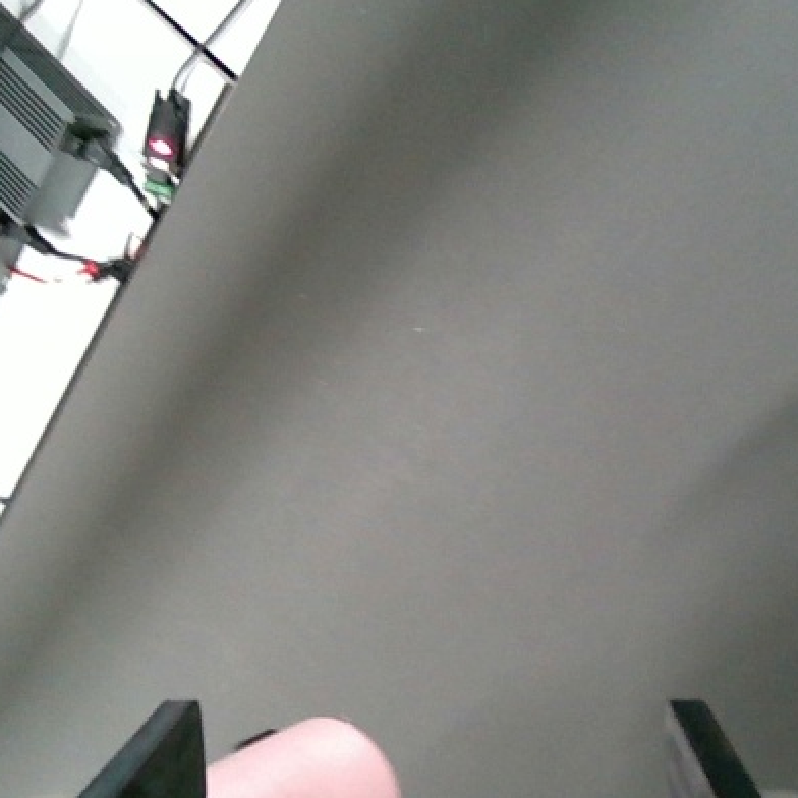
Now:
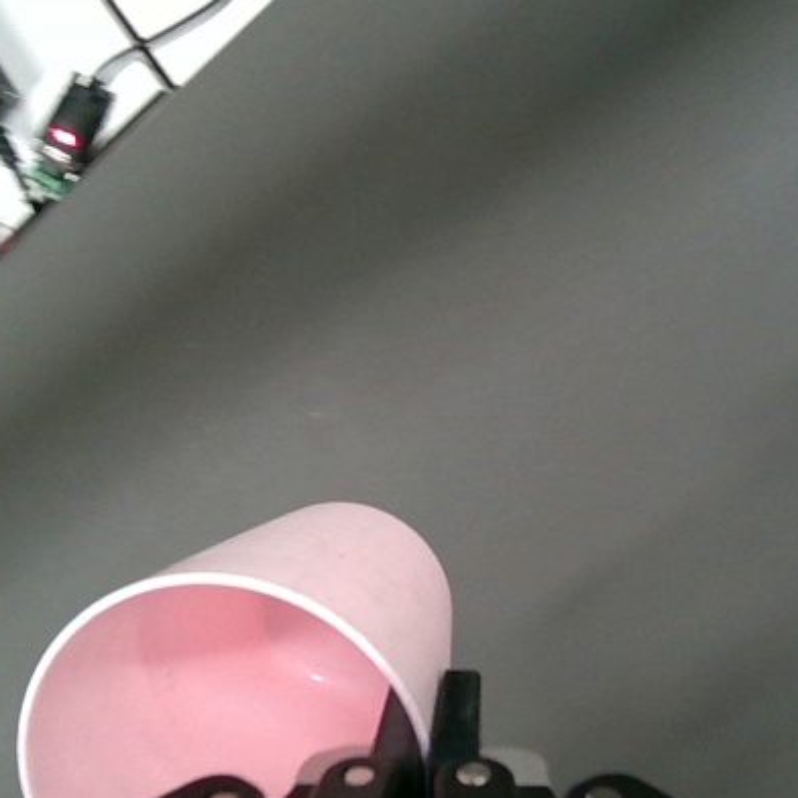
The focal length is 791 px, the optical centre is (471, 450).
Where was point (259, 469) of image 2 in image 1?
[383, 388]
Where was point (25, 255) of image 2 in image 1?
[155, 257]
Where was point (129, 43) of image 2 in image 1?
[191, 50]
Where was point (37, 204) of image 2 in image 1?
[154, 211]
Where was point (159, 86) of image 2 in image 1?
[223, 80]
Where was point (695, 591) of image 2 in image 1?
[790, 408]
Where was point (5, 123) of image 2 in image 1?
[115, 149]
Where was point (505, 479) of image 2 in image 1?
[594, 346]
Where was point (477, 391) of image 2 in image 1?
[551, 273]
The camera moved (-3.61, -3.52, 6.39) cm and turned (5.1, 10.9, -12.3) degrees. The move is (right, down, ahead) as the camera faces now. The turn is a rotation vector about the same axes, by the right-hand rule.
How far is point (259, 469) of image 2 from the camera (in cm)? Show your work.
Match in image 1: (383, 388)
Lens distortion: small
With the camera's turn undone = (383, 388) rotated by (-5.1, -10.9, 12.3) degrees = (236, 423)
Parallax in y = 423 − 469 = -46 px
Pixels from centre = 423 − 450 = -27 px
Depth = (focal length × move down − pixels from centre × move ahead) ÷ parallax = (791 × (-3.52) − (-27) × 6.39) ÷ (-46) = (-2784.32 − (-172.53)) ÷ (-46) = -2611.79 ÷ (-46) = 56.8 cm
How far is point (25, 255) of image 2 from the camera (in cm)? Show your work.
Match in image 1: (155, 257)
Lens distortion: small
With the camera's turn undone = (155, 257) rotated by (-5.1, -10.9, 12.3) degrees = (21, 231)
Parallax in y = 231 − 255 = -24 px
Pixels from centre = 231 − 450 = -219 px
Depth = (focal length × move down − pixels from centre × move ahead) ÷ parallax = (791 × (-3.52) − (-219) × 6.39) ÷ (-24) = (-2784.32 − (-1399.41)) ÷ (-24) = -1384.91 ÷ (-24) = 57.7 cm
